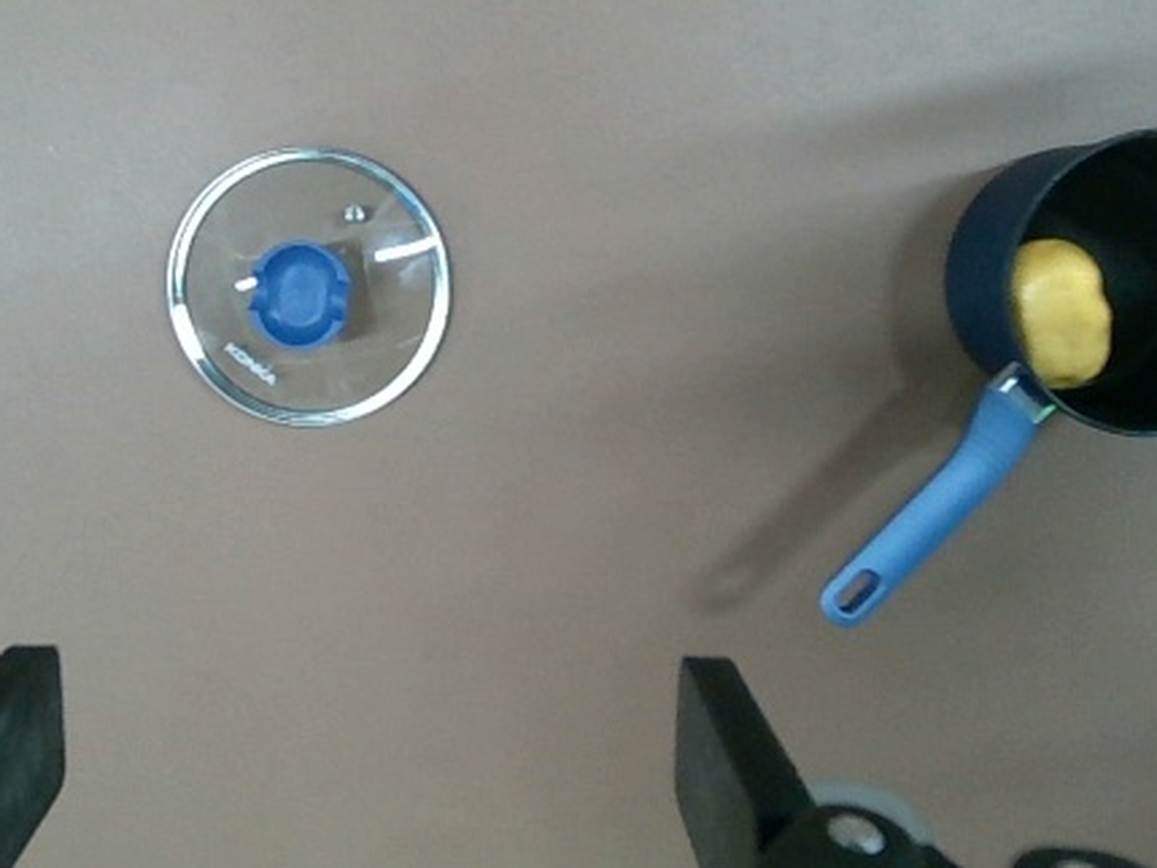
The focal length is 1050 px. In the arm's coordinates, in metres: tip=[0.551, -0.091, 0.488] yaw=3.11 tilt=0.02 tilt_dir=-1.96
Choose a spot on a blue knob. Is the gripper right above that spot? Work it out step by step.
Blue knob: pixel (300, 303)
Where the gripper would land: (417, 366)
Offset right in the image ≈ -0.065 m
Offset up in the image ≈ 0.044 m
Image right, in the arm's axes = (cos(yaw), sin(yaw)) = (cos(3.11), sin(3.11)) = (-1.000, 0.032)
Image up, in the arm's axes = (-sin(yaw), cos(yaw)) = (-0.032, -1.000)
Move = offset right × image right + offset up × image up = -0.065 × (-1.000, 0.032) + 0.044 × (-0.032, -1.000) = (0.064, -0.046) m
New position = tip + move = (0.551, -0.091) + (0.064, -0.046) = (0.615, -0.137) m
Length of the move = √(0.064² + (-0.046)²) = 0.079 m
Lined up (within 0.02 m)? 0.079 ≥ 0.02, so no
